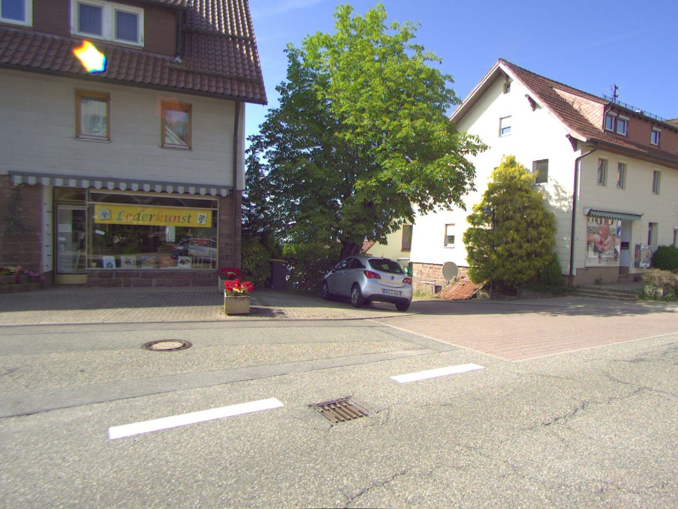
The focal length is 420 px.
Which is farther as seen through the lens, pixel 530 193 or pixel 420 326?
pixel 530 193

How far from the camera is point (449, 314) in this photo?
34.0ft

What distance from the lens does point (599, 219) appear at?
21.2 meters

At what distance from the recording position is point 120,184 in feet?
37.8

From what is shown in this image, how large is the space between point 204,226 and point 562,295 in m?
13.9

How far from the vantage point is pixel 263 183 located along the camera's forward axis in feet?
46.0

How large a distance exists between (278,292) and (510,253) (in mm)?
11080

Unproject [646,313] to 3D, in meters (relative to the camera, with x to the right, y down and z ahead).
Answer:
(8.44, 1.55, 11.27)

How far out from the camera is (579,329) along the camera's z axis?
8.32 metres

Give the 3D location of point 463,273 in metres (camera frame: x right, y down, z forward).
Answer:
(6.74, 0.99, 22.42)

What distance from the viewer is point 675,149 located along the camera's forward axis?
2317 centimetres

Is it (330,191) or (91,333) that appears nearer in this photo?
(91,333)

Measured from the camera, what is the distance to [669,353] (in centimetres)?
640

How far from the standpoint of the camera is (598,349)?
21.6 ft

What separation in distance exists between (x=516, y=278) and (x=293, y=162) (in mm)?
11234

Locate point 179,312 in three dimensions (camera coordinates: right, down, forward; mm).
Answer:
(-3189, 1120, 8385)

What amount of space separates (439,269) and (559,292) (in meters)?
7.74

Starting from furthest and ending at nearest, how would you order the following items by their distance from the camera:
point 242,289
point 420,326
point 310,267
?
1. point 310,267
2. point 242,289
3. point 420,326

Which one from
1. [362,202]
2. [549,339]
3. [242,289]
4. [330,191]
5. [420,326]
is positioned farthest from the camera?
[362,202]

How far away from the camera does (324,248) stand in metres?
18.5

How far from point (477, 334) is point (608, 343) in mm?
2193

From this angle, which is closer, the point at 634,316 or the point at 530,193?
the point at 634,316

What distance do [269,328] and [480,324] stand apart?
4.39 metres
